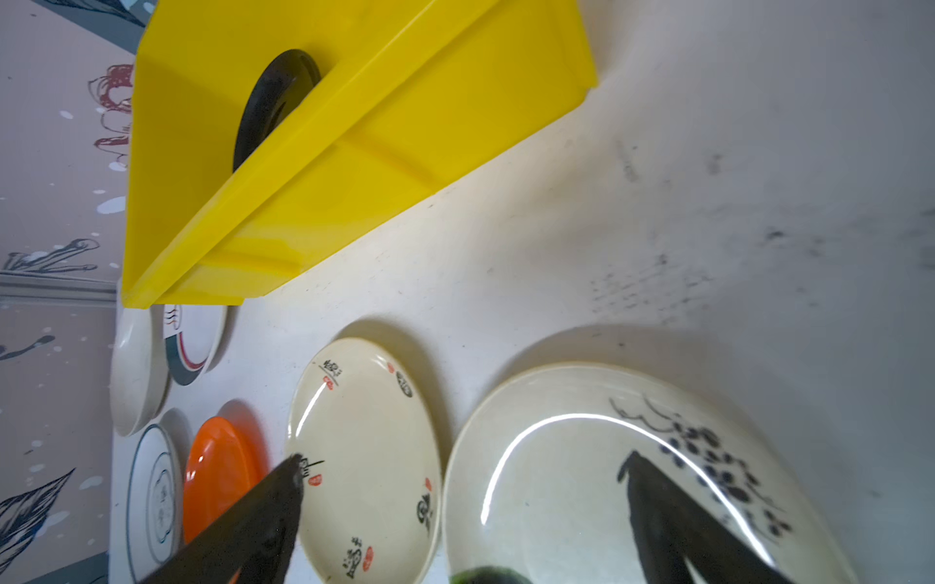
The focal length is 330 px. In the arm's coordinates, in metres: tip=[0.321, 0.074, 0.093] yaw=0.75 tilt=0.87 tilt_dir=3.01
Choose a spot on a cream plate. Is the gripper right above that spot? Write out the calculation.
Cream plate: at (602, 481)
Going straight down, the gripper lands at: (562, 421)
Error right in the image ≈ 0.016 m
Error up in the image ≈ -0.022 m
Image right, in the arm's axes = (cos(yaw), sin(yaw)) = (cos(0.75), sin(0.75)) = (0.732, 0.682)
Image up, in the arm's axes = (-sin(yaw), cos(yaw)) = (-0.682, 0.732)
Move = error right · image right + error up · image up = 0.016 · (0.732, 0.682) + (-0.022) · (-0.682, 0.732) = (0.027, -0.005) m
Target = tip + move = (0.321, 0.074) + (0.027, -0.005) = (0.348, 0.069) m
Distance to move = √(0.027² + (-0.005)²) = 0.027 m
Lined up (within 0.02 m)? 0.027 ≥ 0.02, so no
